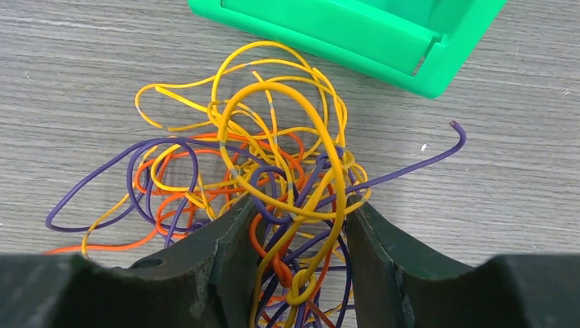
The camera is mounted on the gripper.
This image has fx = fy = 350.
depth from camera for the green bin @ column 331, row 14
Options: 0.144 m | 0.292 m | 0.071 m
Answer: 0.144 m
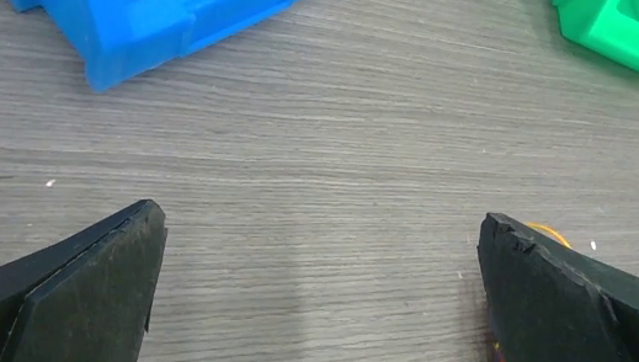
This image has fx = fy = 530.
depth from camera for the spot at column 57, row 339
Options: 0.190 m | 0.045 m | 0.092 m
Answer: 0.092 m
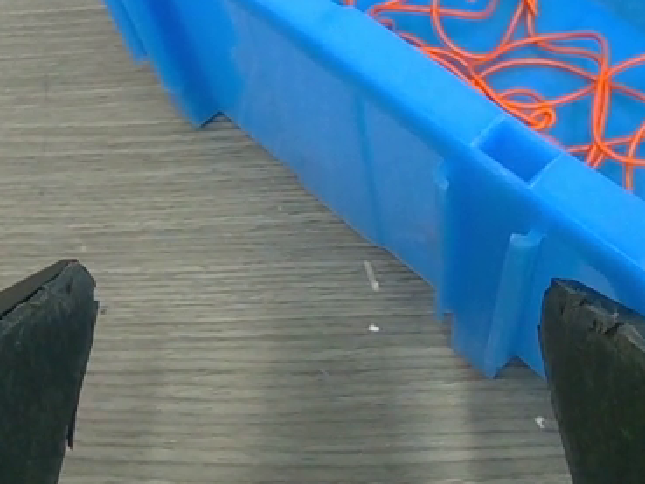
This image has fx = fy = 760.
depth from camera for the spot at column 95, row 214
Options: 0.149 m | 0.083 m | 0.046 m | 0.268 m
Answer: 0.268 m
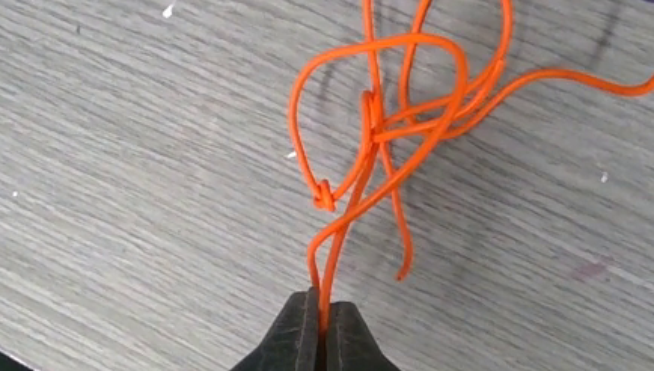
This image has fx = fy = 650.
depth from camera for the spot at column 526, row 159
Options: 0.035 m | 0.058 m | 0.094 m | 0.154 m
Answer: 0.154 m
